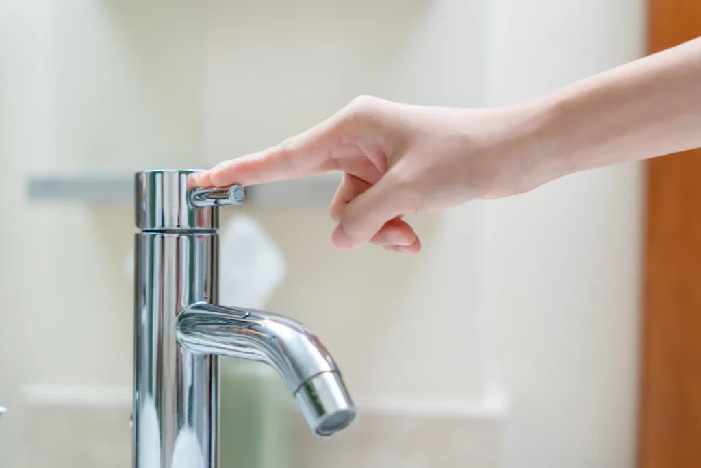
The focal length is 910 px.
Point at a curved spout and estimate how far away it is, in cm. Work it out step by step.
Pixel: (276, 353)
Opposite edges: (191, 305), (354, 408)
Size in pixels = √((354 - 191)² + (408 - 305)²) = 193 px
Actual size ≈ 9.6 cm
Distance from the camera = focal length × actual size / size in pixels = 910 × 9.6 / 193 = 45.3 cm
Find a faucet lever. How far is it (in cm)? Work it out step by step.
Pixel: (216, 196)
Opposite edges: (189, 199), (245, 194)
Size in pixels = √((245 - 189)² + (199 - 194)²) = 56 px
Actual size ≈ 3.0 cm
Distance from the camera = focal length × actual size / size in pixels = 910 × 3.0 / 56 = 48.8 cm
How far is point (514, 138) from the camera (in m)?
0.486
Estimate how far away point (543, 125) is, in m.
0.481
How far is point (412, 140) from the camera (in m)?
0.500
